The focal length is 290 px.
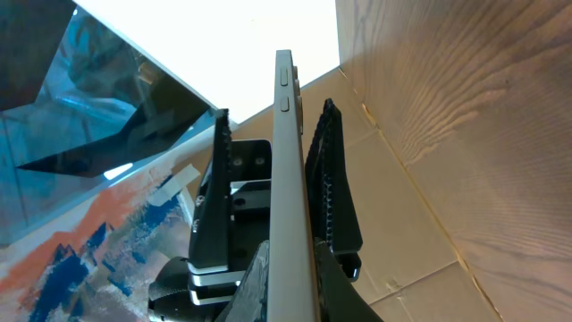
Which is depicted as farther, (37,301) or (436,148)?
(37,301)

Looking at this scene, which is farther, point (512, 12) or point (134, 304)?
point (134, 304)

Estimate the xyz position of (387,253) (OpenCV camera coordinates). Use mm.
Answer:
(270, 243, 748)

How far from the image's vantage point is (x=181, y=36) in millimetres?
495

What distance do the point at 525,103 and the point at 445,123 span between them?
162 millimetres

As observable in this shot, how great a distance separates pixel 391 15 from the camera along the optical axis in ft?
1.316

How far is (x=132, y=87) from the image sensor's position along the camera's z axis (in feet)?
2.065

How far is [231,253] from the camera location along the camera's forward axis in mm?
151

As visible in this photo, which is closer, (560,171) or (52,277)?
(560,171)

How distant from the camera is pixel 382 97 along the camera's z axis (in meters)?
0.623

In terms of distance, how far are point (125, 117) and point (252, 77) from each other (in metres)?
0.328

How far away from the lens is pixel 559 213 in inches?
11.34

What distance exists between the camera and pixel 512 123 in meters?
0.285

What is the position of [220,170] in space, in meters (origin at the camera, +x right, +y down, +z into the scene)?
(-0.030, 0.005, 0.137)

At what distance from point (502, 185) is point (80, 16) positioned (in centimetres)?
64.9

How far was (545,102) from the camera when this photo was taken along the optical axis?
0.772 feet

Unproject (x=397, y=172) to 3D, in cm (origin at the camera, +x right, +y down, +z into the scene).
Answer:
(30.2, 3.3, 76.7)

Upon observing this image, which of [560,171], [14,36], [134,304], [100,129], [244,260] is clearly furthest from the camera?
[134,304]

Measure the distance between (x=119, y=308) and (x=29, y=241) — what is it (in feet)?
1.300

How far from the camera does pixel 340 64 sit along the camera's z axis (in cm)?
82.0

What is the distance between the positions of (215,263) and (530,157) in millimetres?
320

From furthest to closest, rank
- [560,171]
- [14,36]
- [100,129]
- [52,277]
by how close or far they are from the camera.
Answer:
[52,277]
[100,129]
[14,36]
[560,171]

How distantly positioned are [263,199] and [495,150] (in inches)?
11.71
